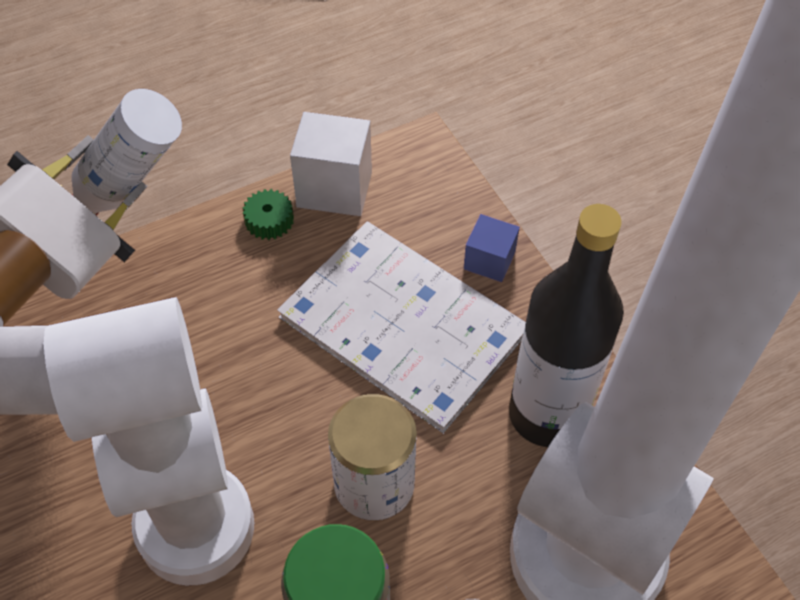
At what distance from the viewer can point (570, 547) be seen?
784mm

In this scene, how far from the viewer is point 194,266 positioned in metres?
1.07

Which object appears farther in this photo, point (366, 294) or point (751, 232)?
point (366, 294)

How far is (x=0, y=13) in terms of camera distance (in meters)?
2.35

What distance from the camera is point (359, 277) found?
3.436 ft

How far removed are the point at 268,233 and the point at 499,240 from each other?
0.24m

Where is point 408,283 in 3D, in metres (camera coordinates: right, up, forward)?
(0.009, 0.017, 1.043)

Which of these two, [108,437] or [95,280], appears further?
[95,280]

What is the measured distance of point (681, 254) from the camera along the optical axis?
0.56m

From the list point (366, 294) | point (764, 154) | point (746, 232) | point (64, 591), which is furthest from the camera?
point (366, 294)

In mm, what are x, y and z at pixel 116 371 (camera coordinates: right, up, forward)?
(-179, -45, 642)

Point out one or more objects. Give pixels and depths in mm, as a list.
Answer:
- box (332, 163): 1042 mm
- block (491, 247): 1033 mm

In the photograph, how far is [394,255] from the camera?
1.06m

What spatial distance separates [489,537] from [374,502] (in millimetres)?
113

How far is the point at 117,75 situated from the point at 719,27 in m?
1.36

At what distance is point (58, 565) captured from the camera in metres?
0.90

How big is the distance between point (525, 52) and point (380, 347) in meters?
1.45

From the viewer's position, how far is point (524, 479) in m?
0.94
